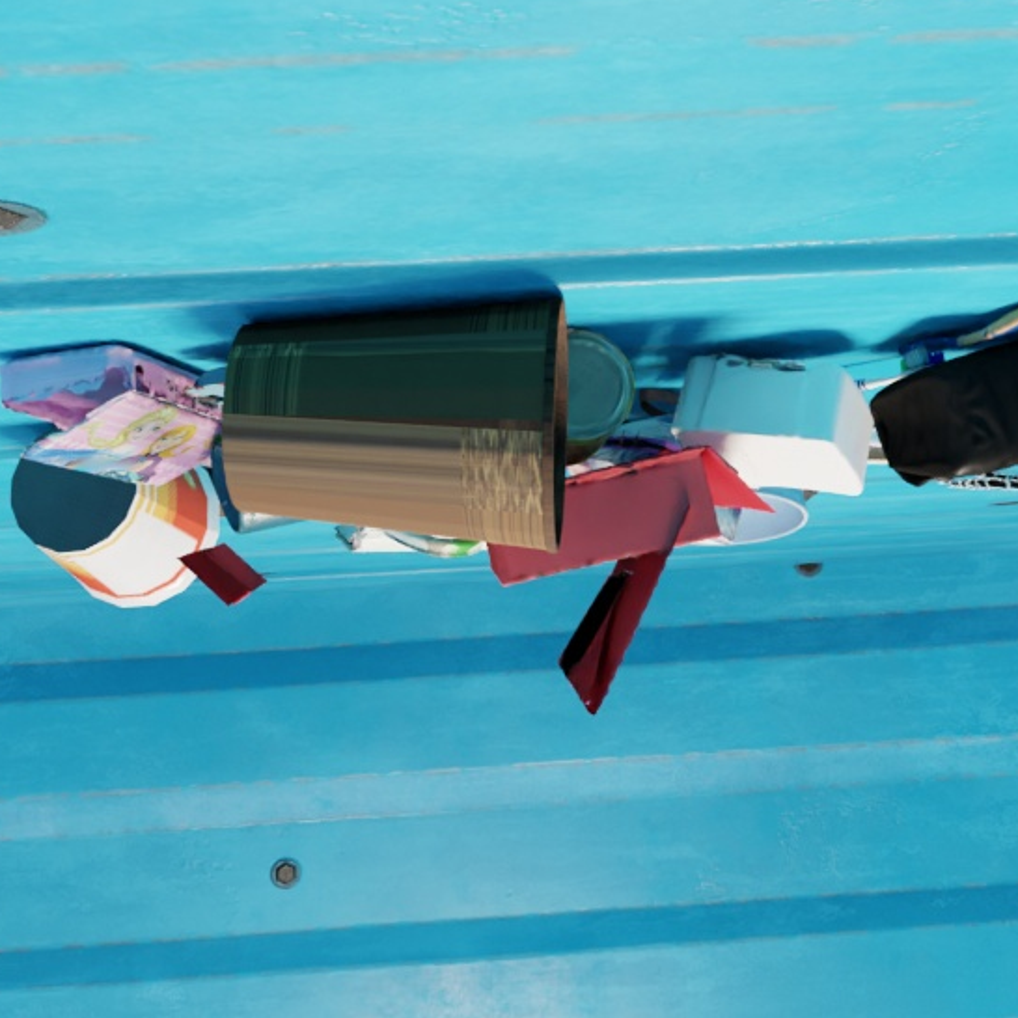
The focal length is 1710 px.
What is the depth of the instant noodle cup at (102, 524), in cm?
121.8
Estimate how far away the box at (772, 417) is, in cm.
107.2
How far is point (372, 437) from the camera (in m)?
0.829
